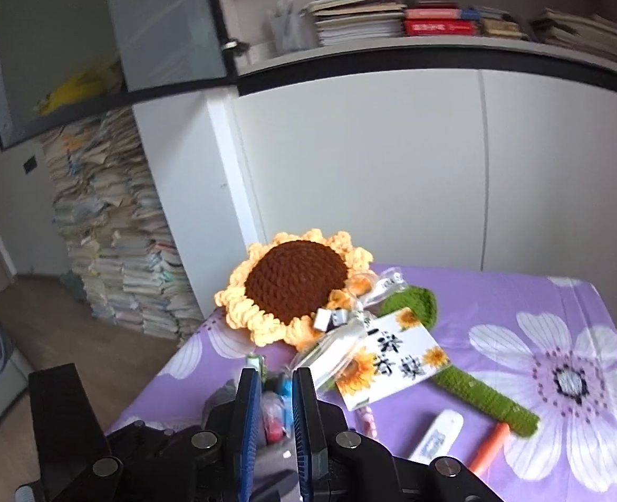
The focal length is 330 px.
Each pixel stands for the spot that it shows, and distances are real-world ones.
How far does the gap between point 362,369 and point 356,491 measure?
0.246 meters

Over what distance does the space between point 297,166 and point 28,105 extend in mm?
1243

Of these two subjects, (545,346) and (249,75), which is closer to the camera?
(545,346)

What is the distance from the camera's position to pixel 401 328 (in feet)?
1.068

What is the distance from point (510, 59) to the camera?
1.490 feet

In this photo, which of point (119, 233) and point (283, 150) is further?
point (119, 233)

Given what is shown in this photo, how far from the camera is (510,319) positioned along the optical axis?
1.143ft

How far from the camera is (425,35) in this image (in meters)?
0.494

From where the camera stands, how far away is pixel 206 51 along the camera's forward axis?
578mm

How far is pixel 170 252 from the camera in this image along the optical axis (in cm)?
101.8

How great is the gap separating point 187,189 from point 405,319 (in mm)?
614

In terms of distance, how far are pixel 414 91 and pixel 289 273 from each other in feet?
1.414

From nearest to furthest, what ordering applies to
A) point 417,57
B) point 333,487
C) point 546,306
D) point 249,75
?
point 333,487, point 546,306, point 417,57, point 249,75

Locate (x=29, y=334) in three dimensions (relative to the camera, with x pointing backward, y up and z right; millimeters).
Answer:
(-1421, -465, -1735)

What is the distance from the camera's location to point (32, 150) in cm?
151.8

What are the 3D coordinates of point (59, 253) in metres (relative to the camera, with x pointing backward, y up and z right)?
(-1.900, 0.042, -1.834)

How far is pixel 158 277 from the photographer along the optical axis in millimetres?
1087
